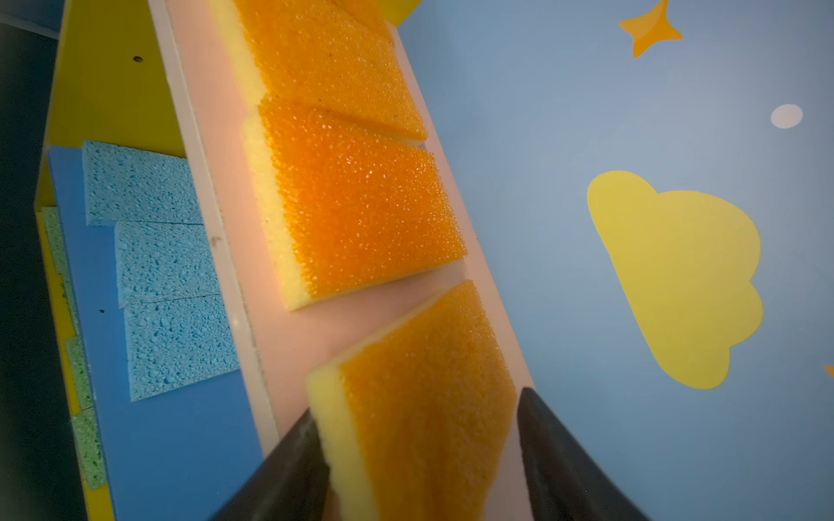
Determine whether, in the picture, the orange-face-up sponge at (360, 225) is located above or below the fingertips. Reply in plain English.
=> In the picture, the orange-face-up sponge at (360, 225) is above the fingertips.
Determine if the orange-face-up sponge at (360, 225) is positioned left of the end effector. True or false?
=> true
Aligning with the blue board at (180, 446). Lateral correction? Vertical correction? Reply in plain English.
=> Shift it 0.209 m to the left and 0.182 m down.
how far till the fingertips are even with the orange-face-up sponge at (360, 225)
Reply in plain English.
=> Roughly 0.048 m.
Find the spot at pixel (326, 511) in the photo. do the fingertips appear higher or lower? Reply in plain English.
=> In the photo, the fingertips appear higher than the spot at pixel (326, 511).
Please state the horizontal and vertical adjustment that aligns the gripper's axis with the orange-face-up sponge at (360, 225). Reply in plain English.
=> The in-plane displacement from the gripper axis to the orange-face-up sponge at (360, 225) amounts to 0.023 m to the left and 0.038 m up.
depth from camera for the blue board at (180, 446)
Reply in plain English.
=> It's roughly 0.259 m from the lens.
